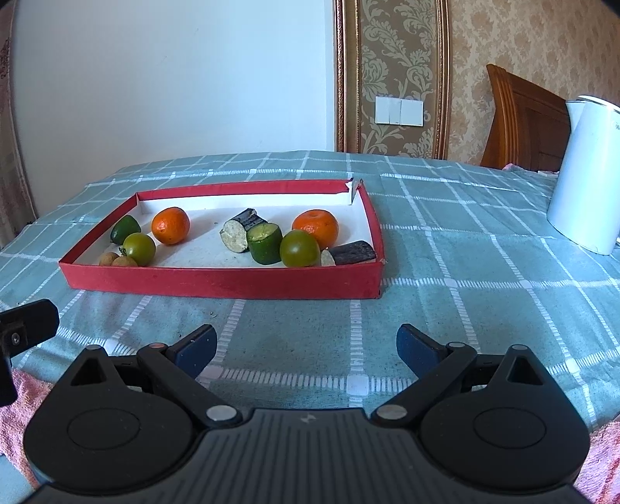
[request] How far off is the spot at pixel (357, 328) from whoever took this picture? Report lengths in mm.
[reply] 196 mm.
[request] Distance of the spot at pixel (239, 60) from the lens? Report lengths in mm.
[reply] 713 mm.
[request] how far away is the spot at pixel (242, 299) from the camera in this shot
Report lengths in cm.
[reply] 22.4 cm.
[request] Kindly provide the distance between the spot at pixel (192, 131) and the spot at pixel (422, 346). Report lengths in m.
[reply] 0.922 m.
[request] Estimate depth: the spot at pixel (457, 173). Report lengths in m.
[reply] 0.531 m.
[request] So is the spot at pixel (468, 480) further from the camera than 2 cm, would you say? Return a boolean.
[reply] True
